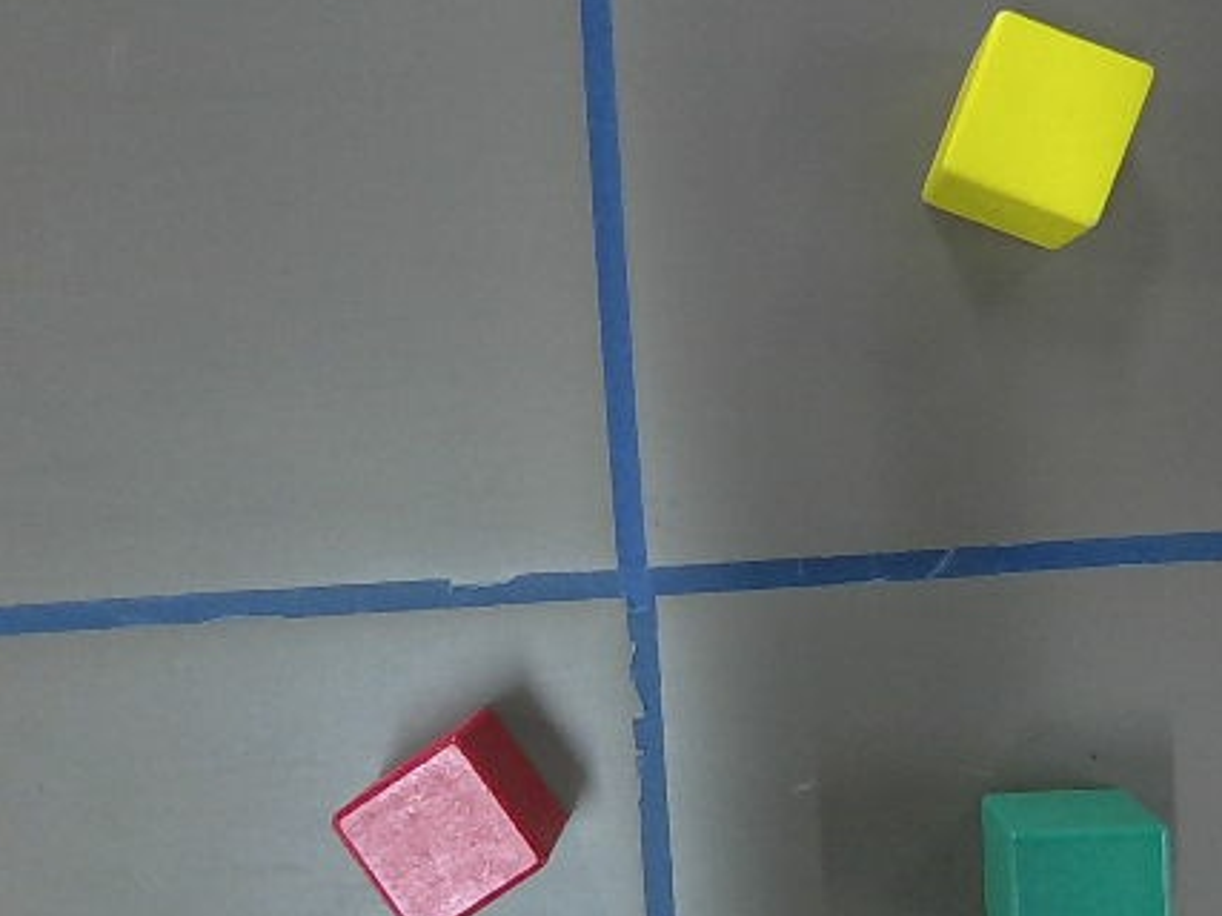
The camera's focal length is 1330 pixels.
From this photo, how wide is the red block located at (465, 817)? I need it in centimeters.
The red block located at (465, 817): about 6.2cm.

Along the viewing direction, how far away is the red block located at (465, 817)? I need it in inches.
The depth is 15.9in.

